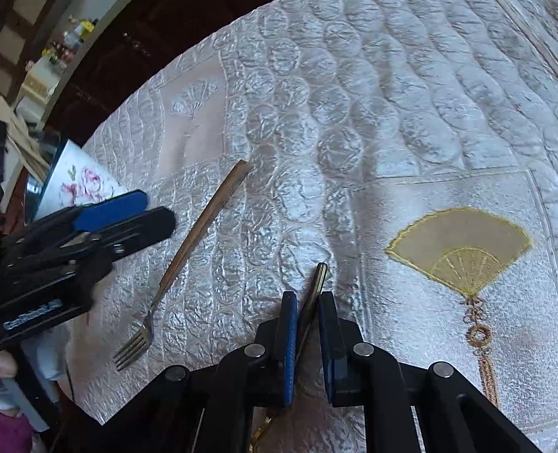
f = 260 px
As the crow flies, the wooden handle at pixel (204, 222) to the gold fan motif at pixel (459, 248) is 0.17 meters.
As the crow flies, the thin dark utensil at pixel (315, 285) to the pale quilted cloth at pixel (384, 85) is 0.14 meters.
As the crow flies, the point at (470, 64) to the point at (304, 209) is 0.17 meters.
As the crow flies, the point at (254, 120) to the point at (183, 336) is 0.18 meters.
